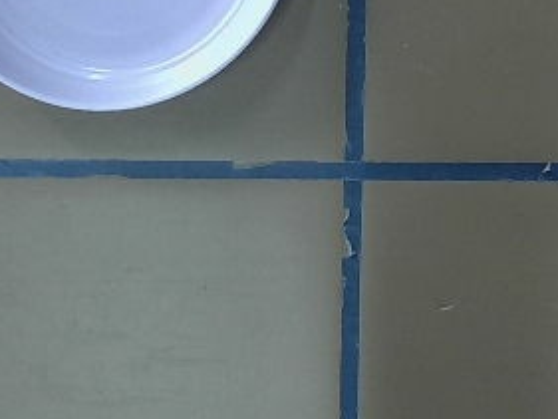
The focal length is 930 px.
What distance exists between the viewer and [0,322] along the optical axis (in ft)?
1.717

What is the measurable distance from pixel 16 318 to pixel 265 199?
156 millimetres

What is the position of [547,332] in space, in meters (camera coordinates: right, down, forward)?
(0.146, 0.067, 0.508)

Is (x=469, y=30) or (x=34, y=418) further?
(x=34, y=418)

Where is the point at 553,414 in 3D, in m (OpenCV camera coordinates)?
(0.152, 0.113, 0.515)

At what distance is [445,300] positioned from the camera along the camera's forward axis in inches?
19.99

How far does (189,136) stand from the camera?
50.2cm

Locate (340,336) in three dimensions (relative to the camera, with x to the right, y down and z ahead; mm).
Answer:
(34, 70, 514)

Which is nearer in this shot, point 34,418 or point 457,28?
point 457,28

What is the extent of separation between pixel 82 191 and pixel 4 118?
0.058 metres

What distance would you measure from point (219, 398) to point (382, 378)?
3.62 inches

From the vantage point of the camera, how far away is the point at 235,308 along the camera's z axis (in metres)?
0.515

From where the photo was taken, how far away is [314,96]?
496 millimetres

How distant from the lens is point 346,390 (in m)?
0.518

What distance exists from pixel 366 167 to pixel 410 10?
3.35 inches

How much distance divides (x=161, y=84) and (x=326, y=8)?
0.312ft

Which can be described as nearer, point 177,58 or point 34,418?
point 177,58

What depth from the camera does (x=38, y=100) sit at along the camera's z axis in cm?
50.4

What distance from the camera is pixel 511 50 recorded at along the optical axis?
1.595 ft

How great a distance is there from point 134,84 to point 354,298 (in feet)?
0.545

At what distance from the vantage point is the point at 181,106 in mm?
500
